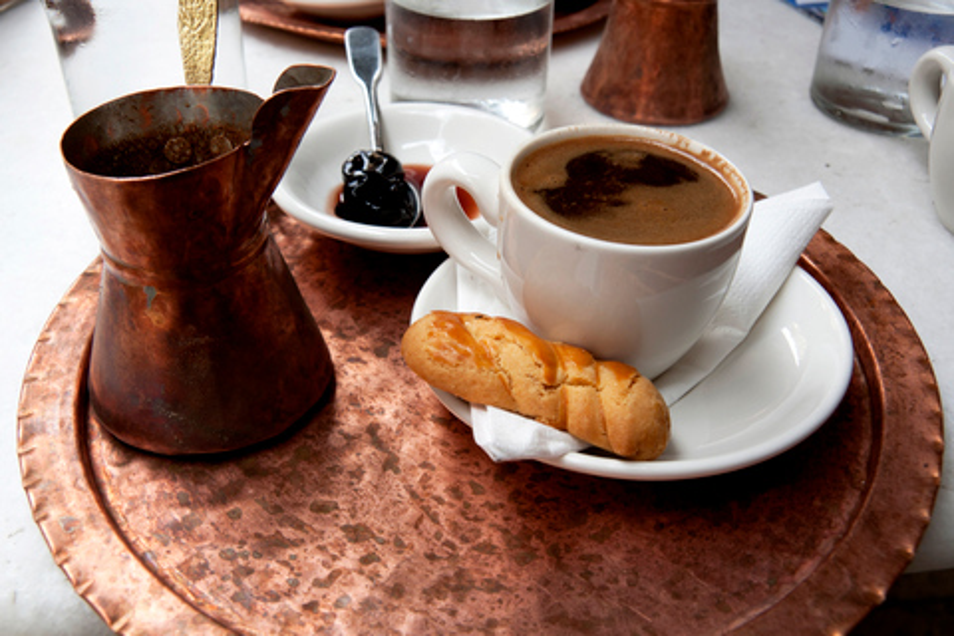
The copper coffee pot at (197, 265) is at a depth of 35.6 cm.
From the camera's viewpoint, the closer of the spoon at (374, 165) and the white coffee cup at (587, 269) is the white coffee cup.
Between the point at (195, 185) and the folded paper napkin at (712, 346), the one that comes first in depth is the point at (195, 185).
In camera coordinates, the crusty breadstick has a depth of 36.9 cm.
Ranking the point at (42, 66) and the point at (523, 547) by depth, the farther comes out as the point at (42, 66).
